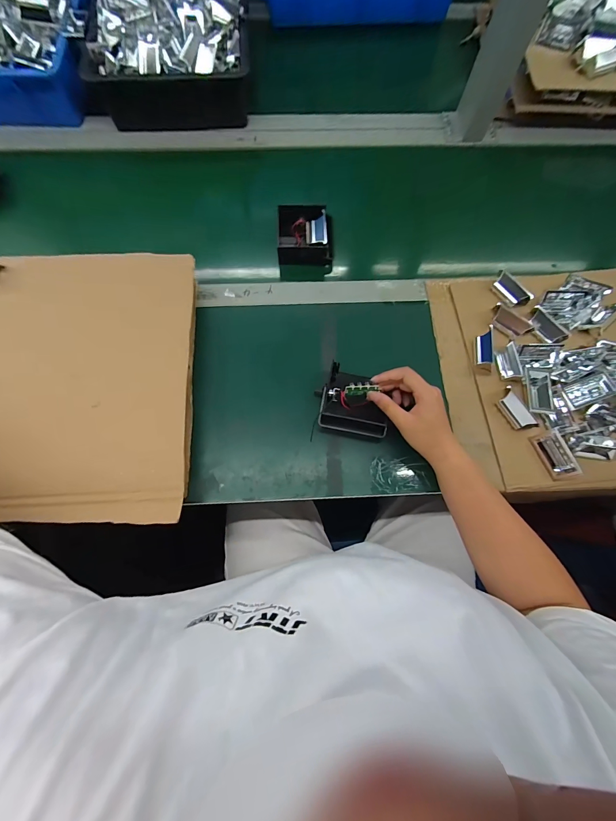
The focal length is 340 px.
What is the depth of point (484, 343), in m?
0.49
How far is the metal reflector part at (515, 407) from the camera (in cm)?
46.6
